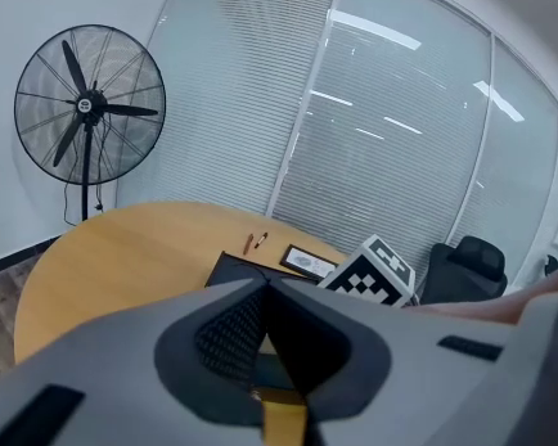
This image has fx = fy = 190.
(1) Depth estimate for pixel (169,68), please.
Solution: Its depth is about 31.9 inches.
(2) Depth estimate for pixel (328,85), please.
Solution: Its depth is about 31.9 inches.
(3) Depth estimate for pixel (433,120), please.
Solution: Its depth is about 31.9 inches.
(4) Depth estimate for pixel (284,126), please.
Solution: Its depth is about 35.5 inches.
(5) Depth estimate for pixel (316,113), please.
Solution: Its depth is about 34.0 inches.
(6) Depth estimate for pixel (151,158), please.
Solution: Its depth is about 39.6 inches.
